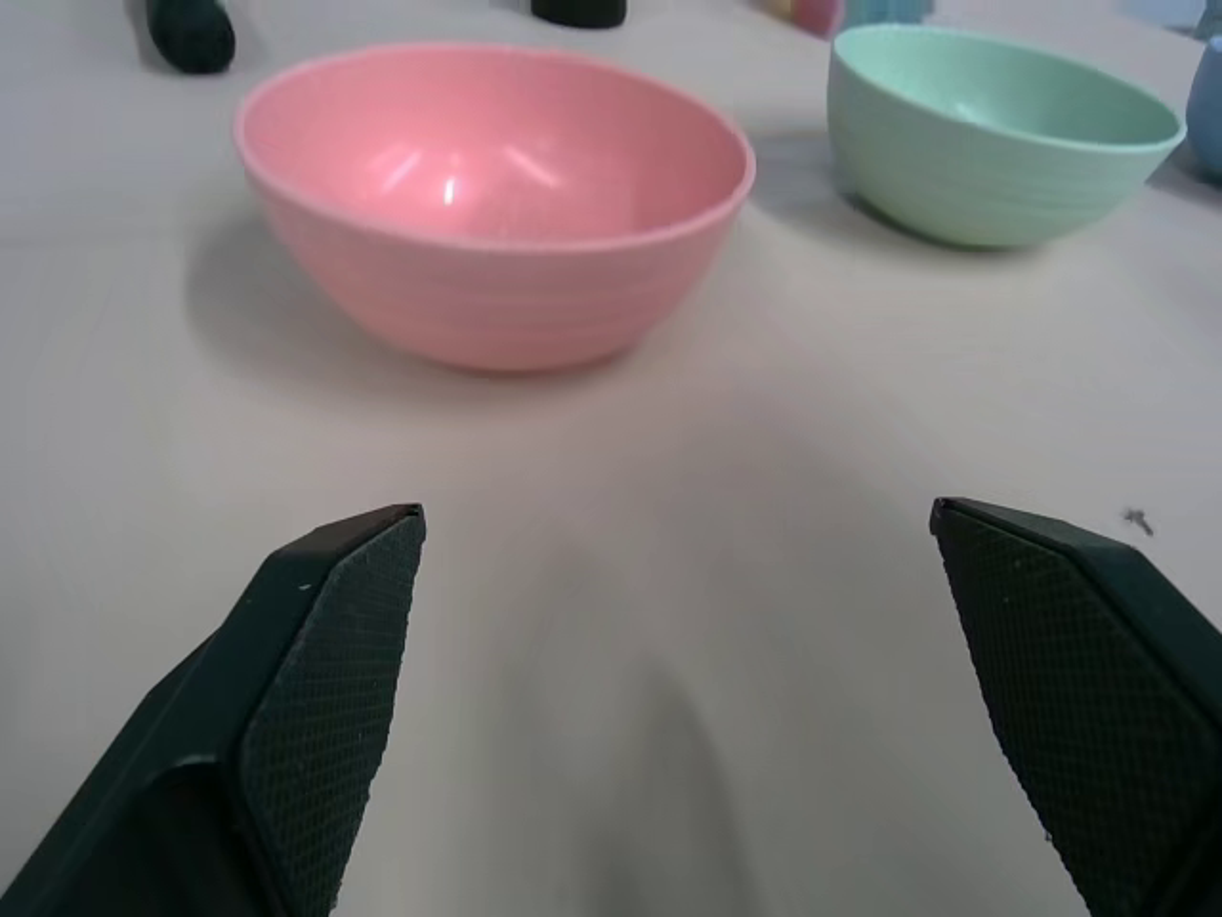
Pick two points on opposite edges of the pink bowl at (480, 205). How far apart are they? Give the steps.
Real size ≈ 11.7 cm
Edge pixels: (252, 180), (724, 233)
Size in the image = √((724 - 252)² + (233 - 180)²) = 475 px
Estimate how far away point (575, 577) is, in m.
0.174
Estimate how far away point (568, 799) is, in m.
0.137
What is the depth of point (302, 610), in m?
0.067
